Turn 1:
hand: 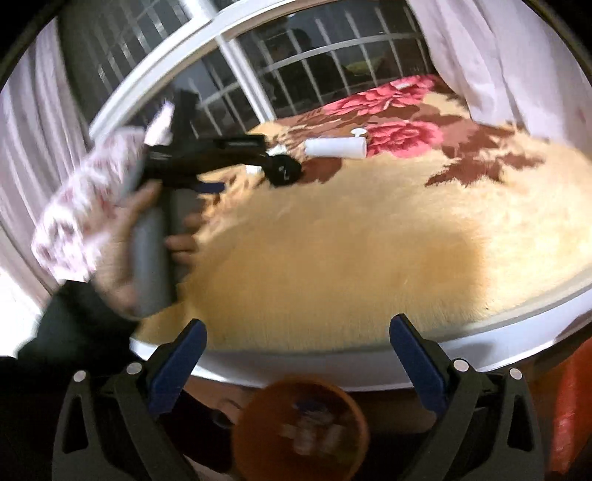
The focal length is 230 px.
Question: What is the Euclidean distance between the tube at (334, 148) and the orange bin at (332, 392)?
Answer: The distance is about 0.412 m.

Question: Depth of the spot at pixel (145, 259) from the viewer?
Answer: I'd estimate 0.146 m.

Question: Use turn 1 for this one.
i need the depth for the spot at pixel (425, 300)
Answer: Approximately 0.134 m.

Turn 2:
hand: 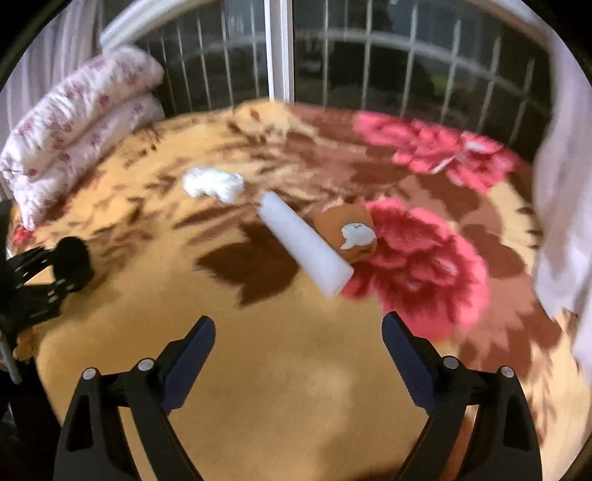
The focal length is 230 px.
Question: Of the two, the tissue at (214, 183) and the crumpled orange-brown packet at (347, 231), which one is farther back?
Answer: It's the tissue.

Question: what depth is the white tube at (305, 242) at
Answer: Looks like 0.186 m.

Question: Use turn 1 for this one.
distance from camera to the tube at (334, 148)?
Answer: Its depth is about 0.341 m.

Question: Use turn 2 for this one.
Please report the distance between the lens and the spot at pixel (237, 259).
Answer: Maybe 0.221 m.

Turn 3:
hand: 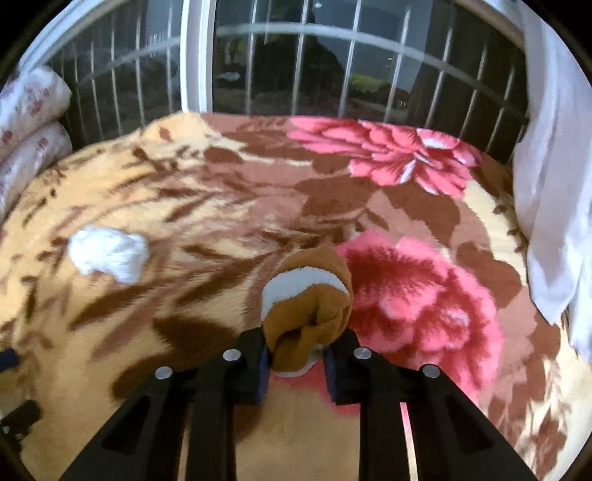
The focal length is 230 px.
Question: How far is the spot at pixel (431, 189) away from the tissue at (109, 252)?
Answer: About 0.356 m.

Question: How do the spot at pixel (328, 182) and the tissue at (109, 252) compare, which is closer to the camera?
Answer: the tissue at (109, 252)

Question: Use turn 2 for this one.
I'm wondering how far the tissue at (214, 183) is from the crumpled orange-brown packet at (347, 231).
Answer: It's about 0.168 m.

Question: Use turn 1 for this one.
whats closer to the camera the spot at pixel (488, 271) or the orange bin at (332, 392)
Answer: It's the spot at pixel (488, 271).

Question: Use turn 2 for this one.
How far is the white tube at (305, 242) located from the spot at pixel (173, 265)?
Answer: That's roughly 0.145 m.

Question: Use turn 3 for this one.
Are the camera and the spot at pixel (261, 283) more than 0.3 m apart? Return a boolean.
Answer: False

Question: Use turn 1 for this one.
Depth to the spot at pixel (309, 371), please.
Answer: Around 0.364 m.

